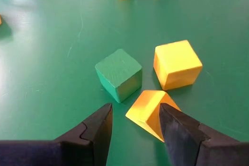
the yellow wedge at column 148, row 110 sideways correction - Right 0.9 centimeters
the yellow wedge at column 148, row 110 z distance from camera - 11.5 centimeters
